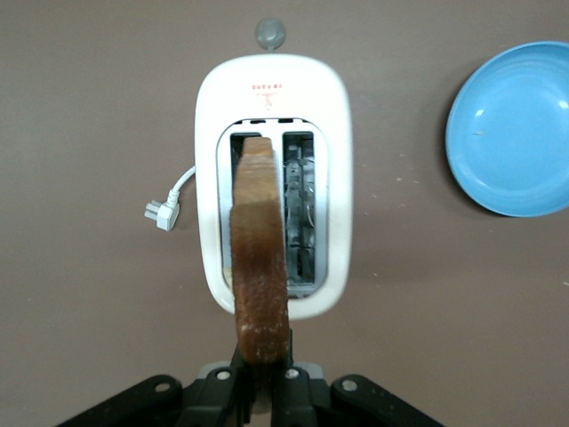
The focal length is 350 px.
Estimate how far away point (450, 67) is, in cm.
40.8
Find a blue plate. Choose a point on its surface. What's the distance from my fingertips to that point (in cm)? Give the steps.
Where the fingertips would meet: at (266, 347), depth ≈ 16.4 cm
Blue plate: at (508, 119), depth ≈ 41.1 cm
Ahead = object depth − fingertip depth = 41.1 − 16.4 = 24.7 cm
Right of the fingertips ≈ 27.7 cm
Down from the fingertips ≈ -18.0 cm
Distance = √(ahead² + right² + down²) = √(24.7² + 27.7² + (-18.0)²) = 41.2 cm
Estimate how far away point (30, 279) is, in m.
0.466
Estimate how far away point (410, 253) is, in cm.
45.2
